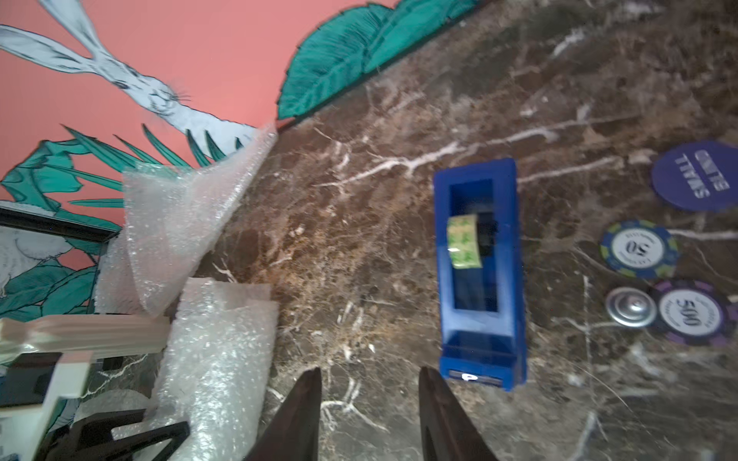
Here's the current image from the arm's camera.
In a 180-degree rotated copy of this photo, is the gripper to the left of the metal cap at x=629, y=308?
no
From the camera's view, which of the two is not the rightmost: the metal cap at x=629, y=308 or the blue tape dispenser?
the blue tape dispenser
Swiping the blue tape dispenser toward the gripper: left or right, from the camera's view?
left
